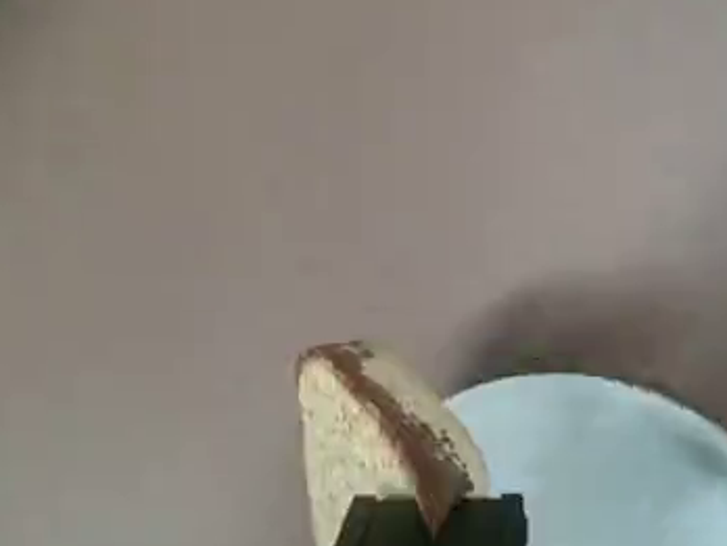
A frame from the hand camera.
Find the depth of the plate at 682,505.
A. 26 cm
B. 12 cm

A

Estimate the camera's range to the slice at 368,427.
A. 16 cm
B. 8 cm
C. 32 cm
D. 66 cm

A

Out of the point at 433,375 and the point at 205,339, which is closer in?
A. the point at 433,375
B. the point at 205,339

A

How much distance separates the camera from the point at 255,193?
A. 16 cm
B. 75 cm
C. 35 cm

C

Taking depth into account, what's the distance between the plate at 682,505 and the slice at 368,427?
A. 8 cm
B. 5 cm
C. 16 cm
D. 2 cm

C

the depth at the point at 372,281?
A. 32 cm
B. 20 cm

A

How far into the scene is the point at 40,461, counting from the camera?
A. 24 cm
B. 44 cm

B

